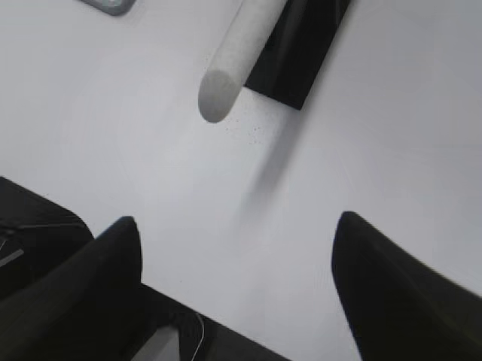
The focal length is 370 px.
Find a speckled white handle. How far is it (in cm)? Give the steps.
Pixel: (235, 59)
Endpoints: (220, 46), (254, 64)
Span in the image = √((254 - 220)² + (64 - 46)²) = 38 px
Physical span ≈ 1.8 cm
Depth = focal length × physical span / span in the image = 370 × 1.8 / 38 = 17.5 cm
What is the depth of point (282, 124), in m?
0.325
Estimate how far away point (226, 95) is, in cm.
18.0
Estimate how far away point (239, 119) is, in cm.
32.5
